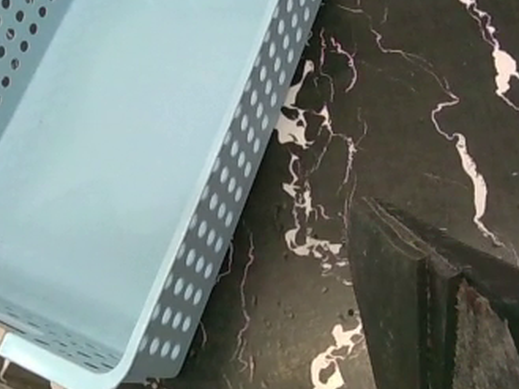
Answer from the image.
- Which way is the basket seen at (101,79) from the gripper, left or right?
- The basket? left.
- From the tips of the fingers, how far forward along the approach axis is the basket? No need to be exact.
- About 9 in along the axis.
